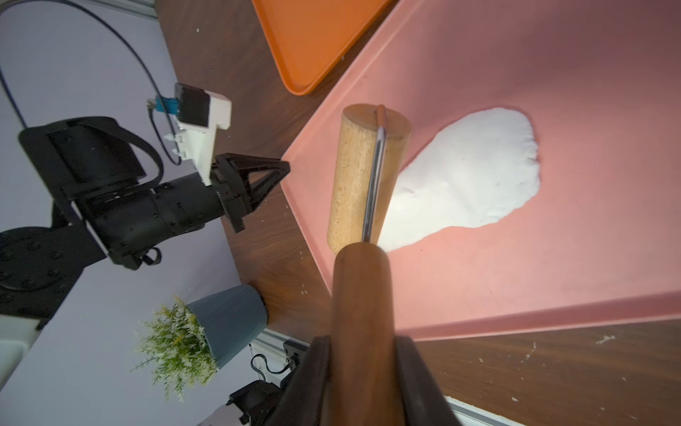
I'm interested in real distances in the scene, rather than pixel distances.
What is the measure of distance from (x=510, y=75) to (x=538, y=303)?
0.169m

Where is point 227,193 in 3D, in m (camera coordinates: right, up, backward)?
(-0.136, 0.021, -0.276)

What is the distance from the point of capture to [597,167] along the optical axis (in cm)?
15.7

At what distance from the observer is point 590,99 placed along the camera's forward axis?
152mm

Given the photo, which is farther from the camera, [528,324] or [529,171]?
[528,324]

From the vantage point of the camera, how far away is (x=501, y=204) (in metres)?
0.195

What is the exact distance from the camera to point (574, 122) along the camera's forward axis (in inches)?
6.24

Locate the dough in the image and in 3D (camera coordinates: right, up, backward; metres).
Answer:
(472, 173), at (0.107, 0.031, -0.202)

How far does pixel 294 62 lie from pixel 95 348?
0.682 m

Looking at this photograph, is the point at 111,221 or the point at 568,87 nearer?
the point at 568,87

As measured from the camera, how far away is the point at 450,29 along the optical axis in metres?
0.190

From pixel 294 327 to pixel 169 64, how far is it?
676 millimetres

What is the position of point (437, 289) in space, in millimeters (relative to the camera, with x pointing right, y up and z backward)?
(96, -74, -250)

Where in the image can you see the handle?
[363,313]

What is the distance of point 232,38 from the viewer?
390mm

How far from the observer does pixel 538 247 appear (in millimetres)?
188

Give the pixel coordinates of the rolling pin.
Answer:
[353, 177]

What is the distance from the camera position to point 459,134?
0.658 ft

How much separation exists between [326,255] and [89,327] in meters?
0.559
